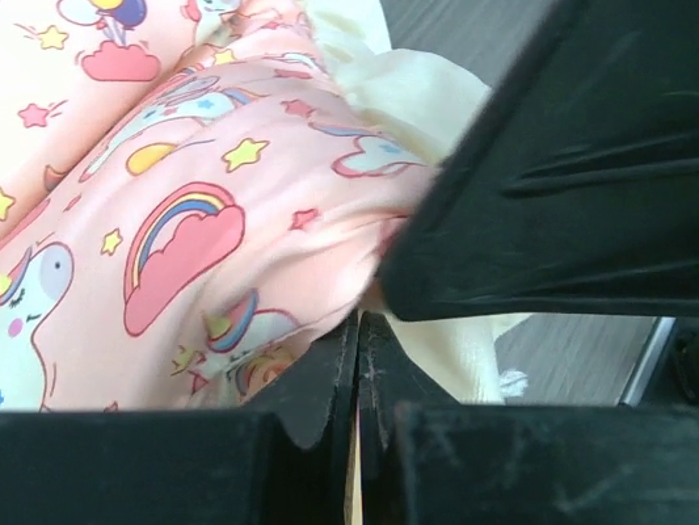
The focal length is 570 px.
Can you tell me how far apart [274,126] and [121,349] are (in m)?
0.065

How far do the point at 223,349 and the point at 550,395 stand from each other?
327 mm

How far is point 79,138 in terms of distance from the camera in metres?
0.204

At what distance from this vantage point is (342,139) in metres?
0.137

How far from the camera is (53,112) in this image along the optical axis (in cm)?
19.9

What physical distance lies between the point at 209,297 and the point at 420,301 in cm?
4.6

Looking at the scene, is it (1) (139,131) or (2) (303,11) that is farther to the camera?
(2) (303,11)

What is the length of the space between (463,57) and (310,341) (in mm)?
419

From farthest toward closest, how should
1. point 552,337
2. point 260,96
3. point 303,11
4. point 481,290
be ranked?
1. point 552,337
2. point 303,11
3. point 260,96
4. point 481,290

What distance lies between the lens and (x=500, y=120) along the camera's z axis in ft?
0.287

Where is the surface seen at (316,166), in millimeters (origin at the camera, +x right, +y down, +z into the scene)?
(-7, -22, 126)

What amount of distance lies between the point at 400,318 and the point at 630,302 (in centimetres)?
4.2

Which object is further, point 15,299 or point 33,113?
point 33,113

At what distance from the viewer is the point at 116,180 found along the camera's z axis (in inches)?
5.92

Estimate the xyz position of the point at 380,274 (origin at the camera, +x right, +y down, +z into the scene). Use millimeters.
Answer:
(6, 2, 111)

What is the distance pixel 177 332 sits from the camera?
0.412ft

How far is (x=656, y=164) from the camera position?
0.082 metres

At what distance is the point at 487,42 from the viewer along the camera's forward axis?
485 mm

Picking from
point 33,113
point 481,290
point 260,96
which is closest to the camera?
point 481,290

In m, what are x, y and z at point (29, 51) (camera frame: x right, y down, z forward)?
(-0.113, -0.075, 0.201)

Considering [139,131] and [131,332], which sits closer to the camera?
[131,332]

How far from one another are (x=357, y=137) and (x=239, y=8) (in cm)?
15.5

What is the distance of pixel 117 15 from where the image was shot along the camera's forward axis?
8.59 inches
